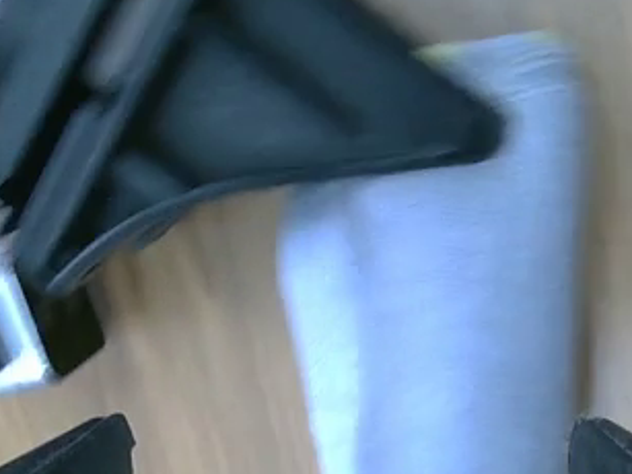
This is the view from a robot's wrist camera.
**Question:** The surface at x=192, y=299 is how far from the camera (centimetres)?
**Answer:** About 28.4 cm

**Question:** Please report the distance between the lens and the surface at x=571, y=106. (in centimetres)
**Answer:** About 20.8 cm

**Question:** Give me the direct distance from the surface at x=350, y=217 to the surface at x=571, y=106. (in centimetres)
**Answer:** About 6.4 cm

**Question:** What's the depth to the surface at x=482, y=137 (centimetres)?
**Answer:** About 19.5 cm

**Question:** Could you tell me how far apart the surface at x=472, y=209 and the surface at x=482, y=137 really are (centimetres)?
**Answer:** About 1.8 cm

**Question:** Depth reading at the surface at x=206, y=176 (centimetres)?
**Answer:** About 20.5 cm

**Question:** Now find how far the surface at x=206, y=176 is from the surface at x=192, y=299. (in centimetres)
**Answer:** About 8.8 cm

